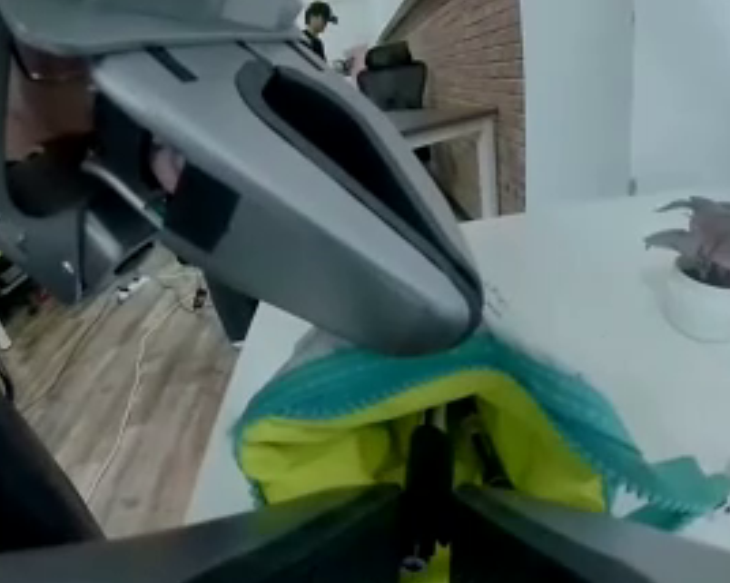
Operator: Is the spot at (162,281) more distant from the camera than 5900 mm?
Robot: No
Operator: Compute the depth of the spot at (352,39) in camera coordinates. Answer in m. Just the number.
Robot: 4.40
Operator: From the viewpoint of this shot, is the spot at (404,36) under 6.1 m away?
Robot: Yes
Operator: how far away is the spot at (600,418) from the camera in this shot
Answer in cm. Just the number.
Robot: 9
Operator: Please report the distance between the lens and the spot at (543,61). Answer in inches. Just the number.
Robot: 27
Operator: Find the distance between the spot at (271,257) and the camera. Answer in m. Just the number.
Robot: 0.11
